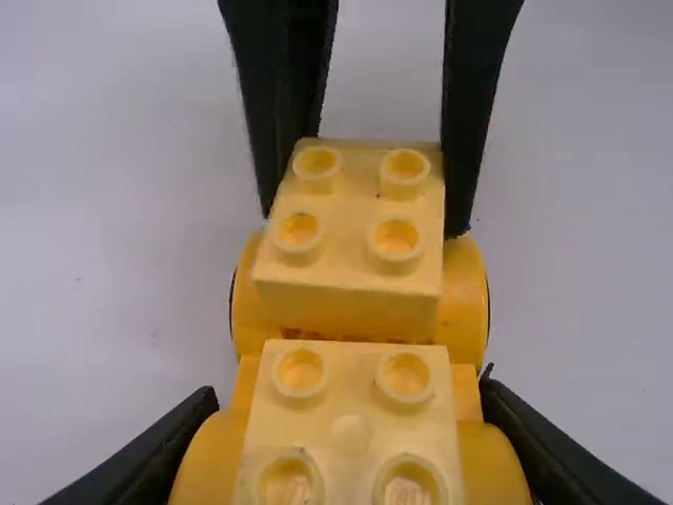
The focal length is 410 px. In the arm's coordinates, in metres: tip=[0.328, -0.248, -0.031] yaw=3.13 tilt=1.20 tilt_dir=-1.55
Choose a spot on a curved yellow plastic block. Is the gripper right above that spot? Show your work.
Curved yellow plastic block: pixel (351, 423)
Going straight down, the gripper lands at: (347, 405)
Error right in the image ≈ 0.002 m
Error up in the image ≈ -0.015 m
Image right, in the arm's axes = (cos(yaw), sin(yaw)) = (cos(3.13), sin(3.13)) = (-1.000, 0.012)
Image up, in the arm's axes = (-sin(yaw), cos(yaw)) = (-0.012, -1.000)
Move = error right × image right + error up × image up = 0.002 × (-1.000, 0.012) + (-0.015) × (-0.012, -1.000) = (-0.002, 0.015) m
Target = tip + move = (0.328, -0.248) + (-0.002, 0.015) = (0.326, -0.233) m
Length of the move = √((-0.002)² + 0.015²) = 0.015 m
Lined up (within 0.02 m)? 0.015 < 0.02, so yes
